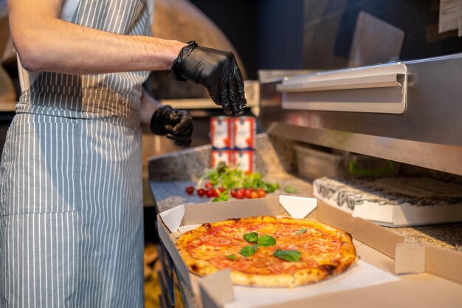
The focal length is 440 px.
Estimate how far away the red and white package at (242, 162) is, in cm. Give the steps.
Endpoints: (245, 149), (245, 172)
Actual size ≈ 12.2 cm
Size in the image = 172 - 149 = 23 px
Depth = focal length · actual size / size in the image = 440 · 12.2 / 23 = 233.4 cm
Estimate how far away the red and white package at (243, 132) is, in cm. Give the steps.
Endpoints: (243, 116), (243, 149)
Actual size ≈ 18.0 cm
Size in the image = 149 - 116 = 33 px
Depth = focal length · actual size / size in the image = 440 · 18.0 / 33 = 240.0 cm
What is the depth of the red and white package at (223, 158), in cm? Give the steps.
Endpoints: (210, 158), (233, 158)
Actual size ≈ 12.3 cm
Size in the image = 233 - 210 = 23 px
Depth = focal length · actual size / size in the image = 440 · 12.3 / 23 = 235.3 cm
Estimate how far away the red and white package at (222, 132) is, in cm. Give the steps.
Endpoints: (221, 116), (221, 149)
Actual size ≈ 18.1 cm
Size in the image = 149 - 116 = 33 px
Depth = focal length · actual size / size in the image = 440 · 18.1 / 33 = 241.3 cm
